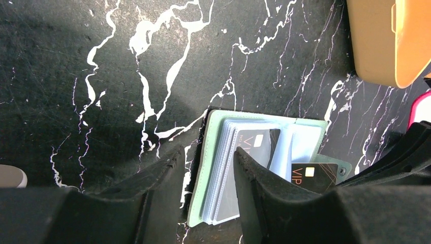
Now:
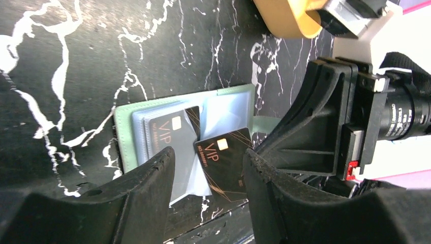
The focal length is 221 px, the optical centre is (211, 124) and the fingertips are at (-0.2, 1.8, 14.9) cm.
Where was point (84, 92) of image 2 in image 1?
[188, 89]
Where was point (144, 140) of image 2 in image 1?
[227, 148]
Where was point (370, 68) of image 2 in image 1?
out of view
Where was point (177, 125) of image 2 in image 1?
[258, 143]
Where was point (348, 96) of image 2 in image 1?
out of view
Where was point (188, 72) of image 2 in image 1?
[276, 94]
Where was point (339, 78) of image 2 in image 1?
out of view
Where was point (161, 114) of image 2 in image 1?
[249, 128]
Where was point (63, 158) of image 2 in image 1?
[150, 147]
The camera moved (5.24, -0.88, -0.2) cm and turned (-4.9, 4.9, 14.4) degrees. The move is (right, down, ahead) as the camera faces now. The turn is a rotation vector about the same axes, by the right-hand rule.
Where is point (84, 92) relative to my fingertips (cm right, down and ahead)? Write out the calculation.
In image 1: (188, 89)
Lens distortion: small
Corrected for the turn = (188, 89) rotated by (4.9, -4.9, -14.4) degrees = (158, 78)
Parallax in x = 158 - 84 = 74 px
Pixels from centre = 158 - 211 = -53 px
Depth = (focal length × move right - pixels from centre × move ahead) / parallax = (221 × 5.24 - (-53) × (-0.2)) / 74 = (1158.04 - 10.6) / 74 = 1147.44 / 74 = 15.5 cm
Right of the camera = (x - centre x) × depth / focal length = (84 - 211) × 15.5 / 221 = -8.9 cm
Down from the camera = (y - centre y) × depth / focal length = (92 - 124) × 15.5 / 221 = -2.2 cm
From the fingertips = (right, down, depth) - fingertips = (-8.9, -2.2, 15.5) - (-0.2, 1.8, 14.9) = (-8.7, -4.0, 0.6) cm
Between the fingers? no
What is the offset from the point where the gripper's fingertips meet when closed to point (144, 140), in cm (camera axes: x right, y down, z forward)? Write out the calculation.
In image 1: (227, 148)
Lens distortion: small
Corrected for the turn = (227, 148) rotated by (4.9, -4.9, -14.4) degrees = (211, 127)
Parallax in x = 211 - 144 = 67 px
Pixels from centre = 211 - 211 = 0 px
Depth = (focal length × move right - pixels from centre × move ahead) / parallax = (221 × 5.24 - 0 × (-0.2)) / 67 = (1158.04 - 0) / 67 = 1158.04 / 67 = 17.3 cm
Right of the camera = (x - centre x) × depth / focal length = (144 - 211) × 17.3 / 221 = -5.2 cm
Down from the camera = (y - centre y) × depth / focal length = (140 - 124) × 17.3 / 221 = 1.3 cm
From the fingertips = (right, down, depth) - fingertips = (-5.2, 1.3, 17.3) - (-0.2, 1.8, 14.9) = (-5.0, -0.5, 2.4) cm
Between the fingers? no
